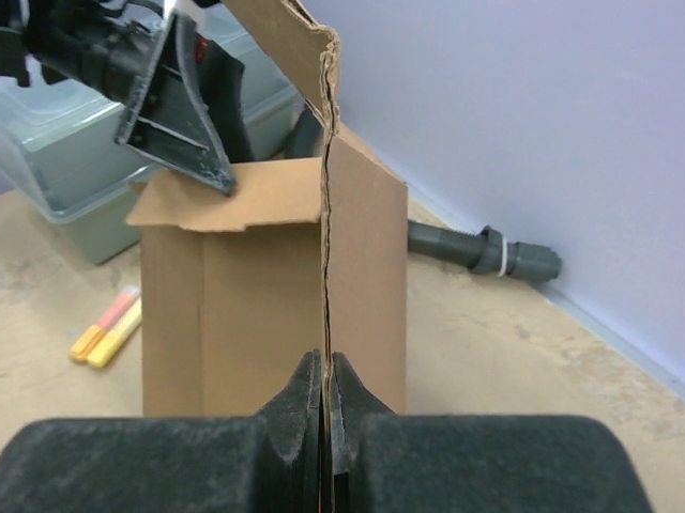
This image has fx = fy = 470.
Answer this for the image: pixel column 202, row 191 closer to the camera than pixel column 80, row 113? yes
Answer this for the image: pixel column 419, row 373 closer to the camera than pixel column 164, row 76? no
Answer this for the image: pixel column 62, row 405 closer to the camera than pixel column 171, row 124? no
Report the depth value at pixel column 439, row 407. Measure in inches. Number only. 21.1
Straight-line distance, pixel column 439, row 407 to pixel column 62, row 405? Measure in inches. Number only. 17.2
